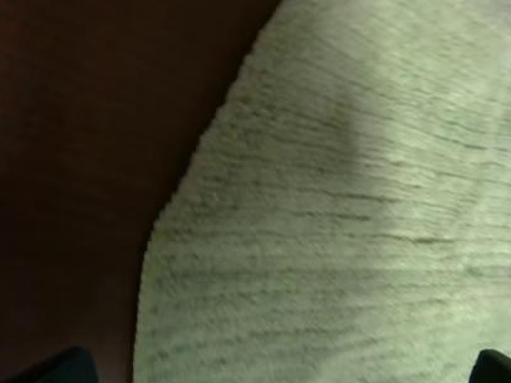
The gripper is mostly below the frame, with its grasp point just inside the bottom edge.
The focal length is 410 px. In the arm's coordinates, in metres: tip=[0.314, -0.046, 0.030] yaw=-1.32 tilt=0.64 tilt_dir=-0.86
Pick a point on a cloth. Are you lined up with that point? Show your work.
Cloth: at (381, 221)
Spot straight below the gripper: (204, 313)
Gap right in the image: about 0.076 m
Gap up in the image: about 0.023 m
Image right, in the arm's axes = (cos(yaw), sin(yaw)) = (cos(-1.32), sin(-1.32)) = (0.248, -0.969)
Image up, in the arm's axes = (-sin(yaw), cos(yaw)) = (0.969, 0.248)
Move = gap right * image right + gap up * image up = 0.076 * (0.248, -0.969) + 0.023 * (0.969, 0.248) = (0.041, -0.068) m
Goal = tip + move = (0.314, -0.046) + (0.041, -0.068) = (0.355, -0.114) m
Distance to move = sqrt(0.041^2 + (-0.068)^2) = 0.079 m
Lined up (within 0.02 m)? 0.079 >= 0.02, so no
